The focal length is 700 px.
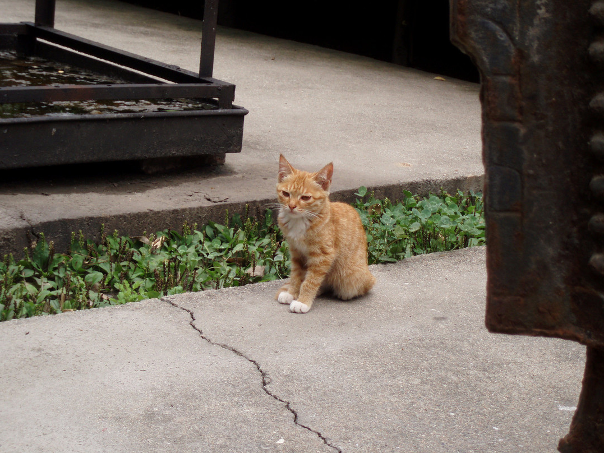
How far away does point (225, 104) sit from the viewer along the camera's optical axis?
4847 mm

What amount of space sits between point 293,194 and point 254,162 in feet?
5.56

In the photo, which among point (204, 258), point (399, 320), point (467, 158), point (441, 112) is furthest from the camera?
point (441, 112)

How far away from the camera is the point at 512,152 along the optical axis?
3.97ft

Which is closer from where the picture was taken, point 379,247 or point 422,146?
point 379,247

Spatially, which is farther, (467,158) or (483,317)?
(467,158)

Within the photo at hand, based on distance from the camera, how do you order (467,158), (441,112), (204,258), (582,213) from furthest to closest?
1. (441,112)
2. (467,158)
3. (204,258)
4. (582,213)

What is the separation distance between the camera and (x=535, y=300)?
1.27 metres

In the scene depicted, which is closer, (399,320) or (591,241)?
(591,241)

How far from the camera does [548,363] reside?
9.95 ft

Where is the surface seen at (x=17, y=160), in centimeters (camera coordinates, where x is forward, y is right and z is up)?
(398, -161, 37)

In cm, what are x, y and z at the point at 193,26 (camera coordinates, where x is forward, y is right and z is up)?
(1164, -180, 331)

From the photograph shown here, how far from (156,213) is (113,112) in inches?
32.2

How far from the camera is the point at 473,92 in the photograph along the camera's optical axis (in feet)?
28.5

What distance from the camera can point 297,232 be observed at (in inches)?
141

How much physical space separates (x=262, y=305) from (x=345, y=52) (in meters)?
7.84

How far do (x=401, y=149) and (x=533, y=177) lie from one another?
4.75 meters

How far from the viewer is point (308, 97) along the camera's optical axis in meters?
7.54

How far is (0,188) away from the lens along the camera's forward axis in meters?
4.13

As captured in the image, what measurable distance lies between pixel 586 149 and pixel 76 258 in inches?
120

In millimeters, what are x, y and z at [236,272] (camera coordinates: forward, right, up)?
(3871, -358, -251)

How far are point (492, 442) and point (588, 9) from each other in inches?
67.8

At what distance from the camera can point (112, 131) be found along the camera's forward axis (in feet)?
13.9
